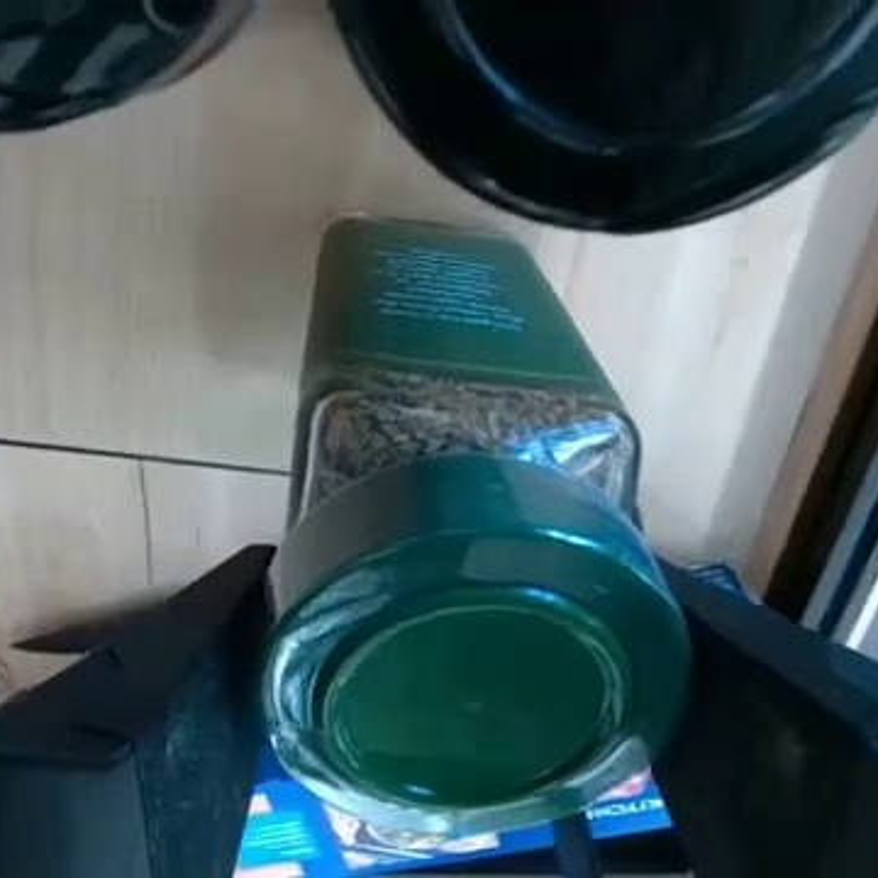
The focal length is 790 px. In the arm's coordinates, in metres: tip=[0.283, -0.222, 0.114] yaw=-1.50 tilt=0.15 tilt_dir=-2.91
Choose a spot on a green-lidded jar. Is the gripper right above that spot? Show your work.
Green-lidded jar: pixel (469, 662)
Where the gripper would land: (450, 578)
Gap right in the image: about -0.003 m
Gap up in the image: about 0.015 m, after correcting for the viewing angle (in raw pixels, the point is below the landing spot)
Image right, in the arm's axes = (cos(yaw), sin(yaw)) = (cos(-1.50), sin(-1.50)) = (0.071, -0.997)
Image up, in the arm's axes = (-sin(yaw), cos(yaw)) = (0.997, 0.071)
Move = gap right * image right + gap up * image up = -0.003 * (0.071, -0.997) + 0.015 * (0.997, 0.071) = (0.015, 0.004) m
New position = tip + move = (0.283, -0.222) + (0.015, 0.004) = (0.298, -0.218) m
Distance to move = sqrt(0.015^2 + 0.004^2) = 0.016 m
Lined up (within 0.02 m)? 0.016 < 0.02, so yes
